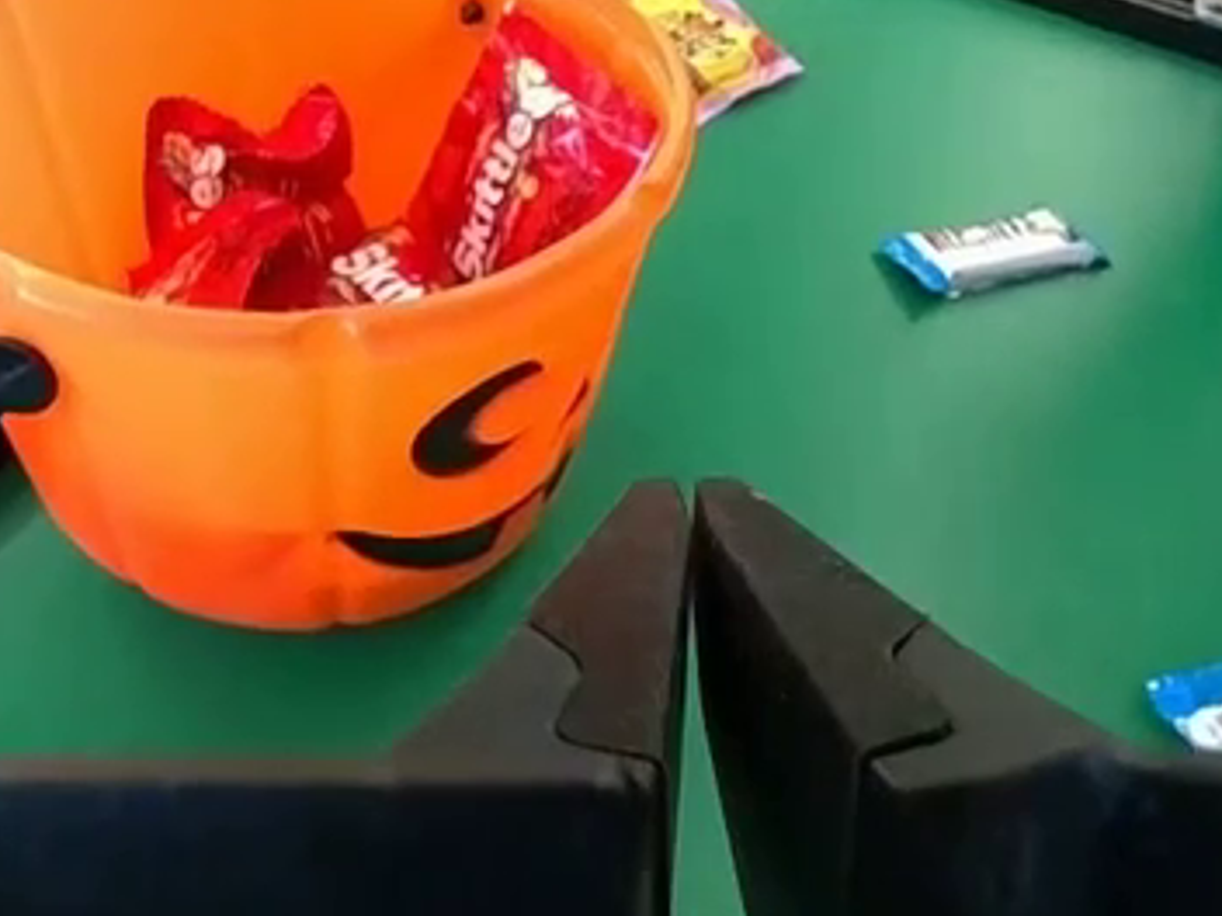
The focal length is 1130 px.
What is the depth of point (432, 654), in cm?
29.4
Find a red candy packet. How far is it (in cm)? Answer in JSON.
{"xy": [553, 137], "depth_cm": 28.7}
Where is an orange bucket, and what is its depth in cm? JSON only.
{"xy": [296, 463], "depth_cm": 21.4}
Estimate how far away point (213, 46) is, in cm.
31.8
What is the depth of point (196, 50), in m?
0.316
